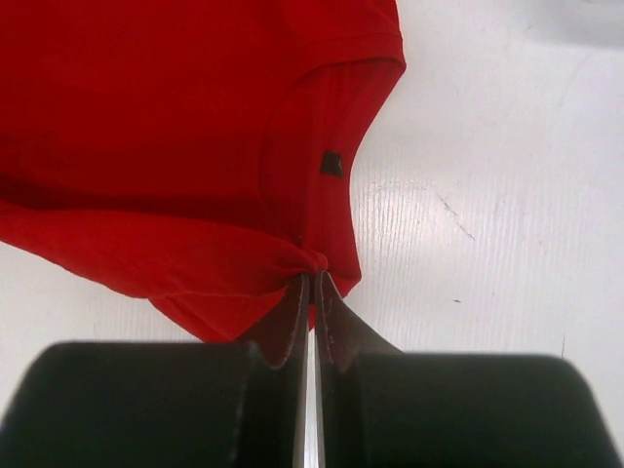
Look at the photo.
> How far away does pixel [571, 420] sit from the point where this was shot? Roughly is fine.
3 centimeters
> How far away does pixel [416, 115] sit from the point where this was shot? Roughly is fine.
28 centimeters
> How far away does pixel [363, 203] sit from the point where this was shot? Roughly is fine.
29 centimeters
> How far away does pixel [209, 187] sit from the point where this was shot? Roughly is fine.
28 centimeters
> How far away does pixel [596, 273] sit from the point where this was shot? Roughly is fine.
29 centimeters
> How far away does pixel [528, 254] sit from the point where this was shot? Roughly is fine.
29 centimeters
